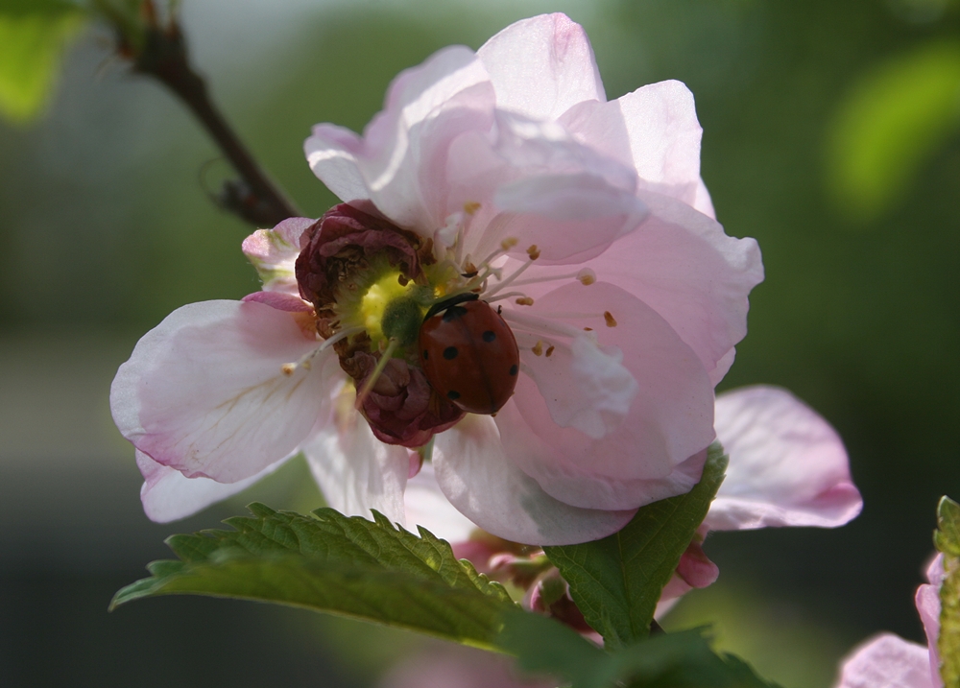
Give the depth of the flower petal near <220, 390> relative to the camera. [mm] No need to be exact. Leave out the unit. -> 73
How far is pixel <653, 438> located from the ladybug's red wing case near <470, 356>, in mm? No need to be exact. Leave out the unit. -> 10
What's the z-distance of the pink flower near <505, 240> from the camera, in mm? No need to be exact. Leave out the unit. -> 74
How far off is the ladybug's red wing case from whoever took this picture, in mm? No need to be exact. Leave out the unit. -> 69
Let me know the depth of the green leaf near <332, 573>. [mm] No need to be exact. Leave out the unit. -> 58
From where this photo was taken, how far away is pixel <531, 447>, in mm? No need to be exact. Leave out the unit. -> 74
How far back from the lens is pixel <776, 488>, in mm? No need to be exact. Leave out the unit. -> 81
Where along the depth axis is pixel <604, 558>, counting from the camera, in mm? No need to be exact. Leave out the unit. -> 71
